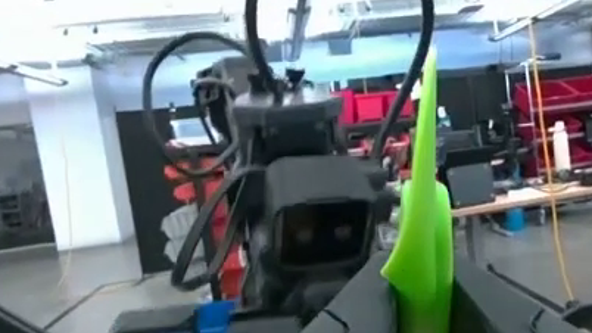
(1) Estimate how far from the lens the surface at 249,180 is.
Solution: 0.27m
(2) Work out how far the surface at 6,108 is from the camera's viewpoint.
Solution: 5.45m
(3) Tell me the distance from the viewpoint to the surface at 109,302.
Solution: 3.84m
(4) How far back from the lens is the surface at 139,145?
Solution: 4.47m
